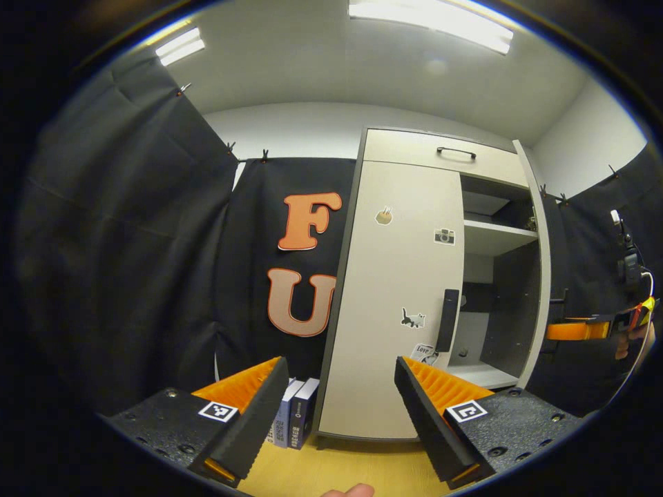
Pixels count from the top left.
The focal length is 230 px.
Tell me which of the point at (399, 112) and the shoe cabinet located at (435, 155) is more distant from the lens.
the point at (399, 112)
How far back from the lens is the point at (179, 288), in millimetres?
728 millimetres
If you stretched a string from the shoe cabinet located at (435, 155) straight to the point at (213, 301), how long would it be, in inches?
43 inches
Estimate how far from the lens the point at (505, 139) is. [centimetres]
180 centimetres
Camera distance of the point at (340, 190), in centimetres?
109 centimetres
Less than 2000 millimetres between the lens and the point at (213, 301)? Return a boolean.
true
